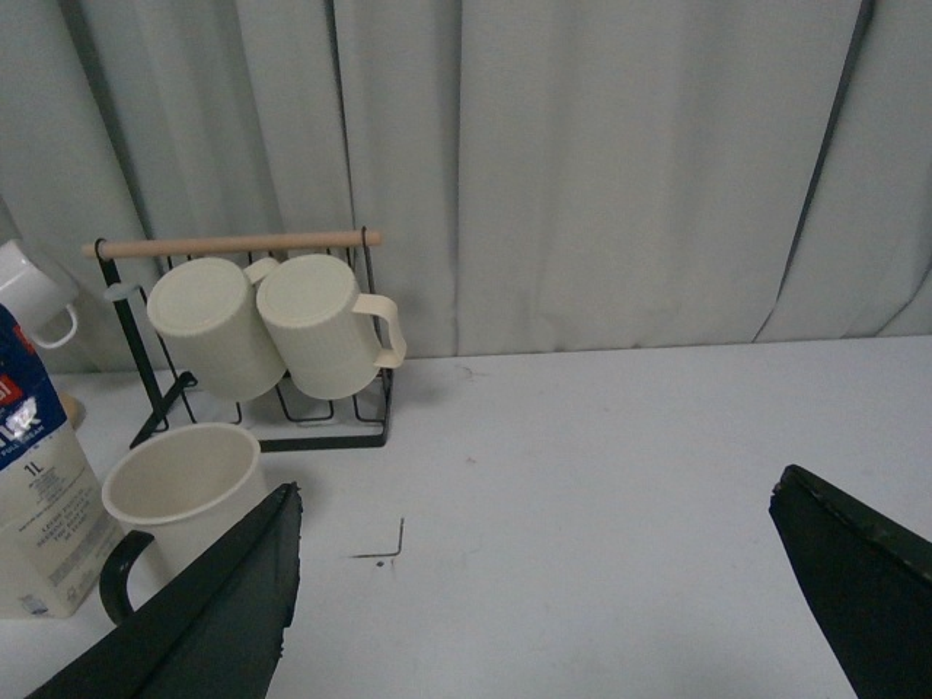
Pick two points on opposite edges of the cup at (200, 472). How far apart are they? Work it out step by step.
Physical size ≈ 8.8 cm
Endpoints: (134, 529), (248, 432)
Size in the image = sqrt((248 - 134)^2 + (529 - 432)^2) = 150 px
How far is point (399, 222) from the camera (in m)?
0.54
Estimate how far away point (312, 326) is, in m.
0.41
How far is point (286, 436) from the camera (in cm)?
52.9
